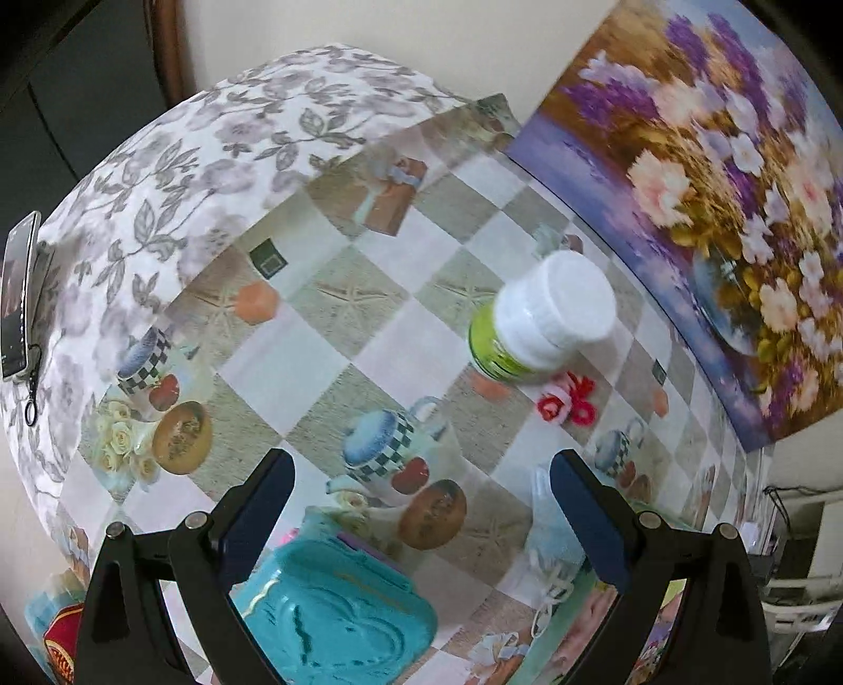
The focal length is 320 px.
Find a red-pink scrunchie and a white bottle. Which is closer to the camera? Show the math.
Red-pink scrunchie: pixel (567, 403), depth: about 21.5 cm
White bottle: pixel (538, 322), depth: about 14.9 cm
Comparison: 14.9 < 21.5
Answer: white bottle
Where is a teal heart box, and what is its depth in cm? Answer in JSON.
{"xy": [337, 617], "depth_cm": 9.5}
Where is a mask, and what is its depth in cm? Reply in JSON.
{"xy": [548, 522], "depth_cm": 20.3}
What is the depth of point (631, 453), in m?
0.246
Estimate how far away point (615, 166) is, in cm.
24.0
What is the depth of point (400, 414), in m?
0.210
